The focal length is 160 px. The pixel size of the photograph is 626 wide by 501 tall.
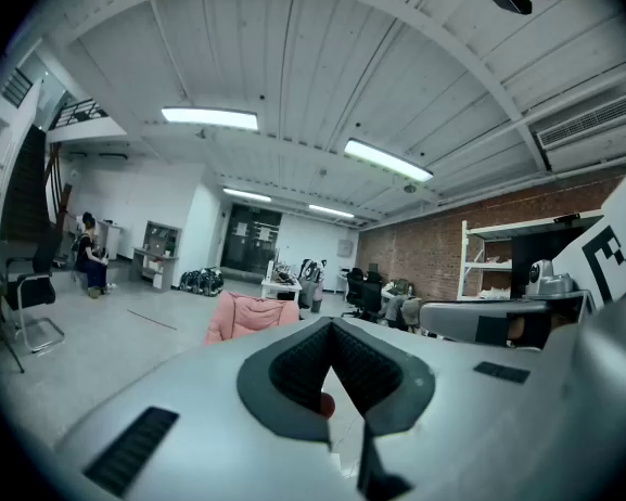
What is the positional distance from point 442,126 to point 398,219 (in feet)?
9.163

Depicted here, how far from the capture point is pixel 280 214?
5309 mm

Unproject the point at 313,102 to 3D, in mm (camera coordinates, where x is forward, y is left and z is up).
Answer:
(1335, 32, 1557)

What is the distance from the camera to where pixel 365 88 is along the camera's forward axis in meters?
1.033

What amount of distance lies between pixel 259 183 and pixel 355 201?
2511mm

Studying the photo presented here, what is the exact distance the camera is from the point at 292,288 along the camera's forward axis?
2369mm

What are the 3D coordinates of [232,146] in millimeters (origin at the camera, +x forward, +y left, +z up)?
(2371, 1421, 1751)

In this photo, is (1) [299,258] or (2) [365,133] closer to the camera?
(2) [365,133]

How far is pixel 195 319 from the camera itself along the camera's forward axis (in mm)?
2099

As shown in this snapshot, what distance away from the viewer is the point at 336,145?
6.596 ft

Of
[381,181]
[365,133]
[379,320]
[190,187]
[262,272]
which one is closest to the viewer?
[365,133]

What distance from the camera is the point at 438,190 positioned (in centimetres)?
239.5

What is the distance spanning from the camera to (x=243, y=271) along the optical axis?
5130mm

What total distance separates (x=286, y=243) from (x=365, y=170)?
3544mm

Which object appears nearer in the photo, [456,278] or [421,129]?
[421,129]

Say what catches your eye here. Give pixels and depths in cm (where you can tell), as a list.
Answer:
- seated person (87, 255)
- pink seat (251, 318): 117.1 cm

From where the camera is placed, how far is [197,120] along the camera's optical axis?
4.069 feet

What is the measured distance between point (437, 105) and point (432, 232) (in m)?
2.401
